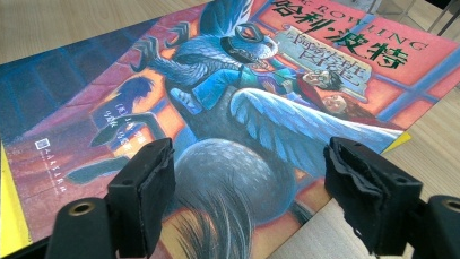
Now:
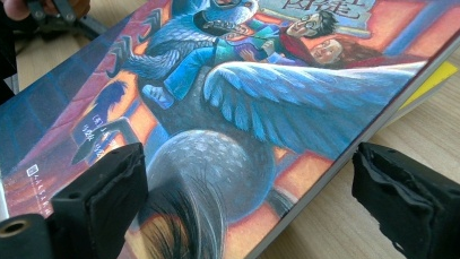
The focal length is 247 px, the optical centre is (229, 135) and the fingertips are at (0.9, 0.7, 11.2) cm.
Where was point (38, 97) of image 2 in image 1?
[49, 70]
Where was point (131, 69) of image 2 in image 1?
[158, 70]
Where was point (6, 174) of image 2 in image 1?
[8, 142]
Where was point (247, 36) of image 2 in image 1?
[269, 71]
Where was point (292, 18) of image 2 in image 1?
[306, 68]
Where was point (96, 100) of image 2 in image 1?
[119, 89]
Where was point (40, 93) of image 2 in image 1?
[51, 66]
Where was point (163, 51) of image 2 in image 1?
[191, 62]
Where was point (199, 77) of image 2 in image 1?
[226, 94]
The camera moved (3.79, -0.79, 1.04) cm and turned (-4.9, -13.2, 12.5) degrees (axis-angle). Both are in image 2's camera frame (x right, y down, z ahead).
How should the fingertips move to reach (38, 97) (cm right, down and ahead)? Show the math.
Match in image 1: (49, 70)
Lens distortion: small
Without the rotation = (49, 70) rotated by (4.9, 13.2, -12.5) degrees = (112, 88)
Shift in x = 112 - 38 = 74 px
Pixels from centre = 112 - 229 = -117 px
Depth = (focal length * move right - pixels from centre * move ahead) / shift = (247 * 3.79 - (-117) * 1.04) / 74 = (936.13 - (-121.68)) / 74 = 1057.81 / 74 = 14.3 cm
Right of the camera = (x - centre x) * depth / focal length = (38 - 229) * 14.3 / 247 = -11.1 cm
Down from the camera = (y - centre y) * depth / focal length = (97 - 135) * 14.3 / 247 = -2.2 cm
Offset = (right, down, depth) - fingertips = (-11.1, -2.2, 14.3) - (0.9, 0.7, 11.2) = (-12.0, -2.9, 3.1) cm
Between the fingers? no
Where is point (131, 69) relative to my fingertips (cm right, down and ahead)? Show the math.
Match in image 1: (158, 70)
Lens distortion: small
Without the rotation = (158, 70) rotated by (4.9, 13.2, -12.5) degrees = (201, 61)
Shift in x = 201 - 131 = 70 px
Pixels from centre = 201 - 229 = -28 px
Depth = (focal length * move right - pixels from centre * move ahead) / shift = (247 * 3.79 - (-28) * 1.04) / 70 = (936.13 - (-29.12)) / 70 = 965.25 / 70 = 13.8 cm
Right of the camera = (x - centre x) * depth / focal length = (131 - 229) * 13.8 / 247 = -5.5 cm
Down from the camera = (y - centre y) * depth / focal length = (69 - 135) * 13.8 / 247 = -3.7 cm
Offset = (right, down, depth) - fingertips = (-5.5, -3.7, 13.8) - (0.9, 0.7, 11.2) = (-6.4, -4.4, 2.6) cm
Between the fingers? no
